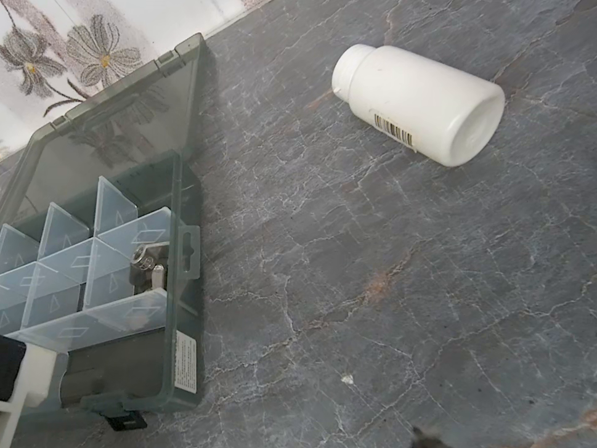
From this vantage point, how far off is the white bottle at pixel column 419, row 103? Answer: 28.1 centimeters
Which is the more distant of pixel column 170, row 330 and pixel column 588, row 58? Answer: pixel column 588, row 58
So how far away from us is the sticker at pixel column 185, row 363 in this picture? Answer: 27.4 centimeters
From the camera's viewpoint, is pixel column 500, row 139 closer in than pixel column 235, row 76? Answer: yep
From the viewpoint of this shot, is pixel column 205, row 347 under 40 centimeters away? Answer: yep
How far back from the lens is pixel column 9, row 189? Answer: 50.0 centimeters
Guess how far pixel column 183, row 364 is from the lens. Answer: 26.9 centimeters
